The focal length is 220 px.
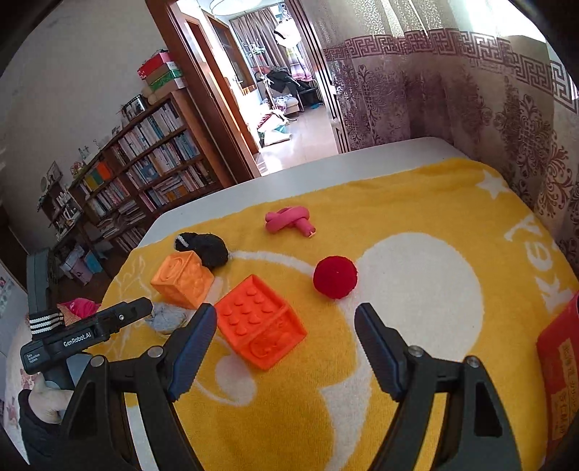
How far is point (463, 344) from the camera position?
121 millimetres

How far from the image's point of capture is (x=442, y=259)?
0.182 m

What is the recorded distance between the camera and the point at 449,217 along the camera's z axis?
21.2cm

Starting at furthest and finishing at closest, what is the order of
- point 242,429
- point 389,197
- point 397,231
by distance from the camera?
point 389,197
point 397,231
point 242,429

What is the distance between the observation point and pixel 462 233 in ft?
0.623

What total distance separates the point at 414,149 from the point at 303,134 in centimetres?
283.0

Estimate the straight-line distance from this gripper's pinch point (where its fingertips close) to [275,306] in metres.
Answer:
0.037

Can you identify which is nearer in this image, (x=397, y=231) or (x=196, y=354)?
(x=196, y=354)

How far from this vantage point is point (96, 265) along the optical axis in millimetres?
2106

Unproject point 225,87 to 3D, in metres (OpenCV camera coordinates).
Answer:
(-0.681, -1.832, 2.006)

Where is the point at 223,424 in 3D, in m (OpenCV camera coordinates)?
(-0.053, 0.154, 0.141)

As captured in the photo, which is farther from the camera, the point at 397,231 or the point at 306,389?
the point at 397,231

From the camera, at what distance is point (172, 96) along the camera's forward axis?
1.046m

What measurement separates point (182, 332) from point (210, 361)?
14.0 cm

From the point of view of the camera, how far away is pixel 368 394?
5.07 inches

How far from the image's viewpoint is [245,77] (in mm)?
3213

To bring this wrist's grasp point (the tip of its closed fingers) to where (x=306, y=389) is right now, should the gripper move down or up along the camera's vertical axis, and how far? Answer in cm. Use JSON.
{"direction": "down", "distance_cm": 7.6}

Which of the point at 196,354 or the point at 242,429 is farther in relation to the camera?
the point at 242,429

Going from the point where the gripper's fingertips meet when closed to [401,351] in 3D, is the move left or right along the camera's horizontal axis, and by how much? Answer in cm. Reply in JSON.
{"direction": "right", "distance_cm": 4.4}

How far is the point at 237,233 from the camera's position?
1.116 ft

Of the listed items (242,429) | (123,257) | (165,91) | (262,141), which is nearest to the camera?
(242,429)

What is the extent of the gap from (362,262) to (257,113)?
3.643m

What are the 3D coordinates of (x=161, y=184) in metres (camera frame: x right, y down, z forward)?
(-0.999, -0.505, 1.544)

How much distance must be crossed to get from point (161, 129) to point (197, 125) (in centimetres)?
27.3

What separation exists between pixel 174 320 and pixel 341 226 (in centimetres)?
23.1

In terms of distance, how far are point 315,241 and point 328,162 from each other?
23.1cm

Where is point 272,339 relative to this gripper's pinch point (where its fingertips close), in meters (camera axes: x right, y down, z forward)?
(-0.011, 0.035, 0.032)
